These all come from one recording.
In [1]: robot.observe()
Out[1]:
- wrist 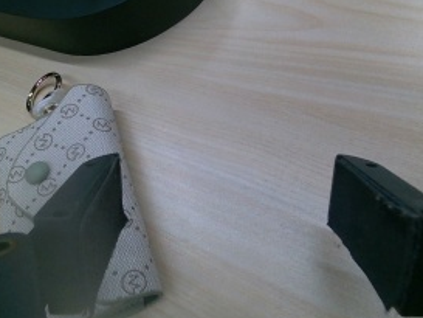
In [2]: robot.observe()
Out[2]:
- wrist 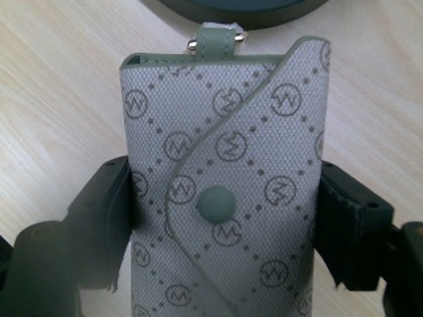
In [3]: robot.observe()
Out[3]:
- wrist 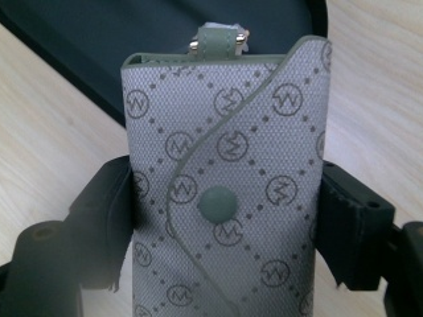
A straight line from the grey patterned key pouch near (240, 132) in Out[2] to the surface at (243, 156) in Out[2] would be 6 mm long.
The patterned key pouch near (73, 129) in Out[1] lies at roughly 150 mm from the camera.
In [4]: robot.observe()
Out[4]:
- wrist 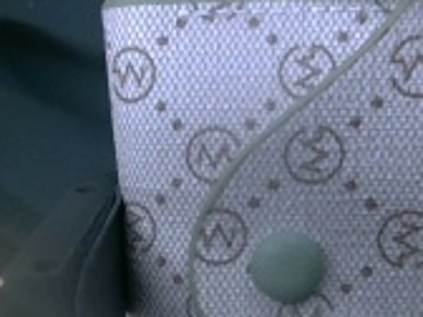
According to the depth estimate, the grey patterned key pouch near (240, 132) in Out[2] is 75 mm from the camera.
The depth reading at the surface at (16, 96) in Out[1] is 209 mm.
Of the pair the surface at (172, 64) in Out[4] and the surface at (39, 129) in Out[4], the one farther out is the surface at (39, 129) in Out[4].
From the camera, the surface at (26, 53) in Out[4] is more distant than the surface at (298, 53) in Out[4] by 181 mm.
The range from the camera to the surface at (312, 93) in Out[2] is 74 mm.
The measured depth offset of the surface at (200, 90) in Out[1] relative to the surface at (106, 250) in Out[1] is 95 mm.
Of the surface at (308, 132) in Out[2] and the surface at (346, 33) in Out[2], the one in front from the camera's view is the surface at (308, 132) in Out[2].
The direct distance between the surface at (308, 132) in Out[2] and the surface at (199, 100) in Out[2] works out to 29 mm.
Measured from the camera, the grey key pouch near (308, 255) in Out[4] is 76 mm away.
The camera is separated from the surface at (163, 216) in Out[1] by 150 mm.
